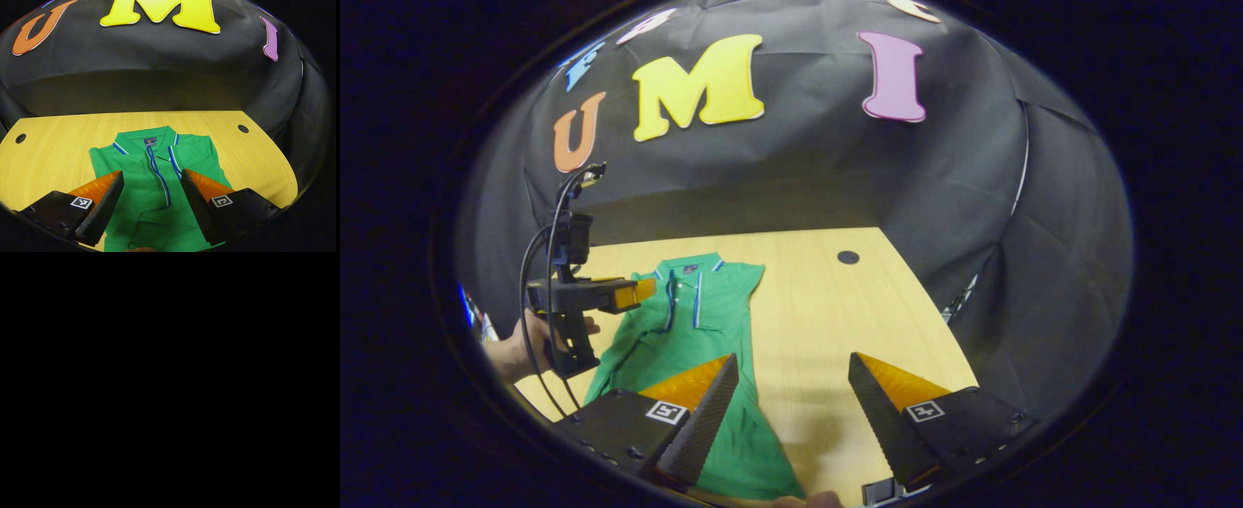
### camera distance: the point at (181, 116) less than the point at (214, 186)? Answer yes or no.
no

### Find the depth of the point at (164, 86). Measure in inches. Round it. Don't use digits.
twelve inches

### At what distance from the camera does the point at (226, 124) appear (inches)? Round it. Don't use digits.
sixteen inches

### How far away from the viewer does the point at (232, 92) sit (inches)? Round it. Don't use digits.
sixteen inches

### I'd like the distance from the camera to the point at (208, 182). Measure in inches. Round it. Don't use digits.
four inches

### Estimate the real-world distance between the point at (208, 182) and the point at (232, 92). Measure in inches. Round it. Don't use digits.
seventeen inches

